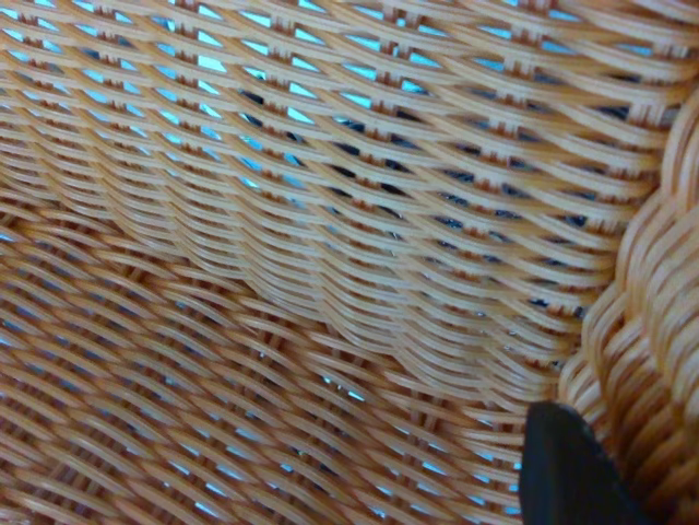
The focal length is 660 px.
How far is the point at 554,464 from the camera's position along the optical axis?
0.101m

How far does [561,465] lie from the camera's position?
3.94 inches

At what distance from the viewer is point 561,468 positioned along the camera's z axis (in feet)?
0.325

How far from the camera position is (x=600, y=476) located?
96 mm

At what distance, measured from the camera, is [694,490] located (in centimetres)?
10.6
